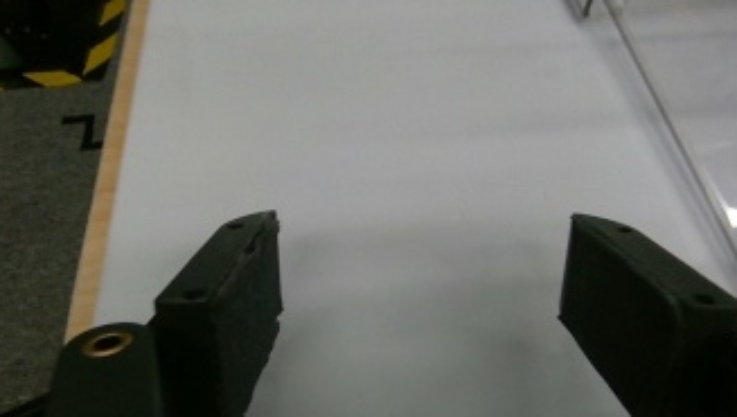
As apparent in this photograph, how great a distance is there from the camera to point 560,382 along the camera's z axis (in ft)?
0.406

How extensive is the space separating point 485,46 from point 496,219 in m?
0.077

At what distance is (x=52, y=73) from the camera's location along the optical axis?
990mm

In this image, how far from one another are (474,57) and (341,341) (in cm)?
11.7

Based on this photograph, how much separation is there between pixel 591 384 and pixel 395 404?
5.1 cm

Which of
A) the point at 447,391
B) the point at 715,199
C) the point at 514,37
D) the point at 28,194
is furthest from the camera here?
the point at 28,194

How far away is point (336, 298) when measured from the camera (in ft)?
0.449

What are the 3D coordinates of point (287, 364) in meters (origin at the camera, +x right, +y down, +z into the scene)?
(-0.021, 0.041, 0.128)

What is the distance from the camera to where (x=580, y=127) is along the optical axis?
0.548 feet

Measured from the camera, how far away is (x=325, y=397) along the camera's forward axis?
0.123 meters

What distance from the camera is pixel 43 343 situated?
744mm

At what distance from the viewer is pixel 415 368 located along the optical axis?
126 mm

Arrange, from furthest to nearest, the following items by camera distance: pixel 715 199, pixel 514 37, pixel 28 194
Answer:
pixel 28 194
pixel 514 37
pixel 715 199

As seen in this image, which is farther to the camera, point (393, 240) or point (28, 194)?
point (28, 194)

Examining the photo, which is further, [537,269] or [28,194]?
[28,194]

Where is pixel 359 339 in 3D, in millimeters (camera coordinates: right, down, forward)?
(-2, 35, 131)

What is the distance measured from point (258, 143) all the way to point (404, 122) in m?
0.050

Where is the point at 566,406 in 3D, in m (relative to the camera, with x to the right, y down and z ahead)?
(0.050, 0.050, 0.120)

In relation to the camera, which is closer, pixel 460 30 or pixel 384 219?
pixel 384 219

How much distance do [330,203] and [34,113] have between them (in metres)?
1.065

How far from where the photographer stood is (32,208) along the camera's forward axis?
866mm

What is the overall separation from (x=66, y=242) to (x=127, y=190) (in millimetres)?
805

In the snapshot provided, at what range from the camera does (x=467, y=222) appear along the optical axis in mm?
149
